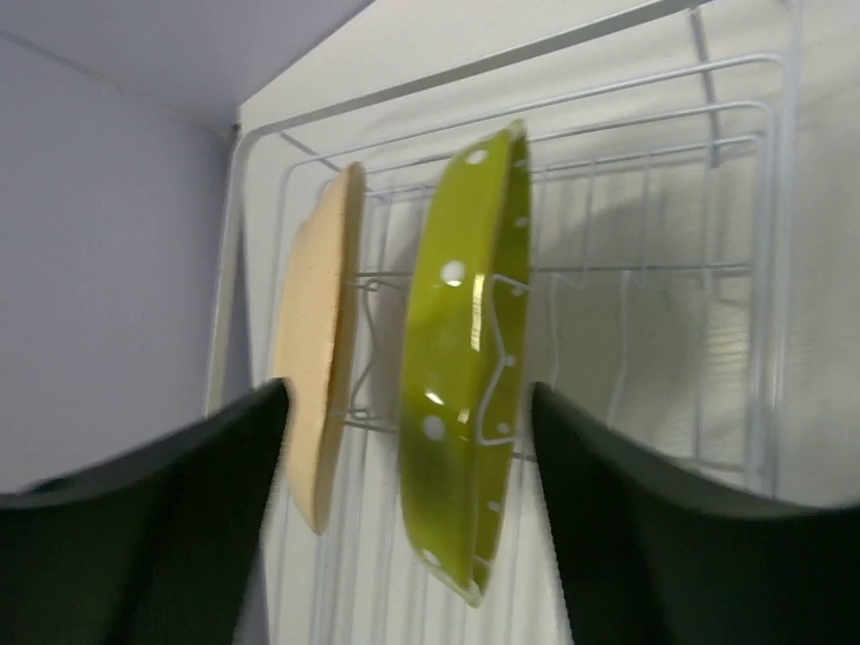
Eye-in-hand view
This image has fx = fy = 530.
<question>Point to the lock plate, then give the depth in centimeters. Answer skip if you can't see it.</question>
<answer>skip</answer>
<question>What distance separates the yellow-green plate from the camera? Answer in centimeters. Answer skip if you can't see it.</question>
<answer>Approx. 14.2 cm.</answer>
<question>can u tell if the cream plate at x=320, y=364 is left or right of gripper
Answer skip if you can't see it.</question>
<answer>Left.</answer>
